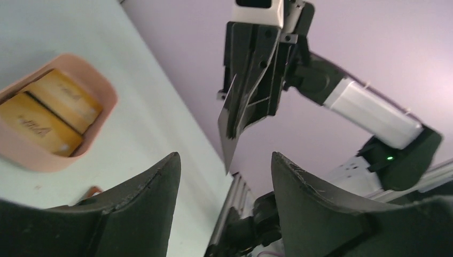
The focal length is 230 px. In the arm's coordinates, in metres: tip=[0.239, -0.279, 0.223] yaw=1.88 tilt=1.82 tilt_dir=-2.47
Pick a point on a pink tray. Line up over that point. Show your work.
Pink tray: pixel (19, 150)
Where the gripper would land: below the image
Error right in the image ≈ -0.090 m
Error up in the image ≈ 0.070 m
Image right, in the arm's axes = (cos(yaw), sin(yaw)) = (cos(1.88), sin(1.88)) = (-0.304, 0.953)
Image up, in the arm's axes = (-sin(yaw), cos(yaw)) = (-0.953, -0.304)
Move = error right × image right + error up × image up = -0.090 × (-0.304, 0.953) + 0.070 × (-0.953, -0.304) = (-0.039, -0.107) m
Goal = tip + move = (0.239, -0.279) + (-0.039, -0.107) = (0.200, -0.386) m
Length of the move = √((-0.039)² + (-0.107)²) = 0.114 m
Already lined up (within 0.02 m)? 0.114 ≥ 0.02, so no
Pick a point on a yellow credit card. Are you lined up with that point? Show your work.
Yellow credit card: pixel (24, 114)
Where the gripper would land: below the image
Error right in the image ≈ -0.120 m
Error up in the image ≈ 0.116 m
Image right, in the arm's axes = (cos(yaw), sin(yaw)) = (cos(1.88), sin(1.88)) = (-0.304, 0.953)
Image up, in the arm's axes = (-sin(yaw), cos(yaw)) = (-0.953, -0.304)
Move = error right × image right + error up × image up = -0.120 × (-0.304, 0.953) + 0.116 × (-0.953, -0.304) = (-0.074, -0.150) m
Goal = tip + move = (0.239, -0.279) + (-0.074, -0.150) = (0.165, -0.429) m
Length of the move = √((-0.074)² + (-0.150)²) = 0.167 m
Lined up (within 0.02 m)? 0.167 ≥ 0.02, so no
